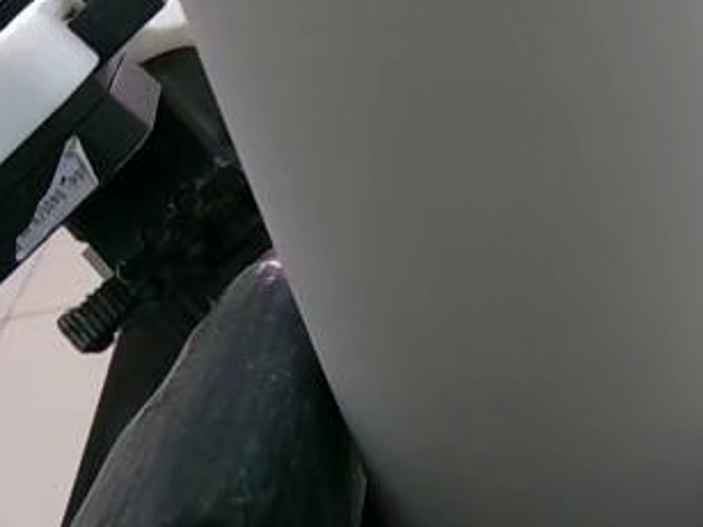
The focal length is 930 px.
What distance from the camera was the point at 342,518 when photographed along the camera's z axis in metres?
0.07

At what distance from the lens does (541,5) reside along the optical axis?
4.7cm

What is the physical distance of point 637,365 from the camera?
5.6 cm

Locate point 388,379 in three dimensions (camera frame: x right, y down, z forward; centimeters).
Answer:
(0.3, 0.7, 6.2)

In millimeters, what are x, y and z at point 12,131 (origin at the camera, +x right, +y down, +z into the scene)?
(-55, -22, 160)

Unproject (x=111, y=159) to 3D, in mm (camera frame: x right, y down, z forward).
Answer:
(-41, -19, 166)

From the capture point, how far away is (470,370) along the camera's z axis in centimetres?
5.8

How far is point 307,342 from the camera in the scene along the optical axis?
7.0 cm

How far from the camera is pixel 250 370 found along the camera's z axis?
66 mm

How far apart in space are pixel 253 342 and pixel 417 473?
0.01 metres

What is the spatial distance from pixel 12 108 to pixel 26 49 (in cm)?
1.0

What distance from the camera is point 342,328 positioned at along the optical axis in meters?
0.06

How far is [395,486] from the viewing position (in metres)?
0.07

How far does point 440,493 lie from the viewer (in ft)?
0.22
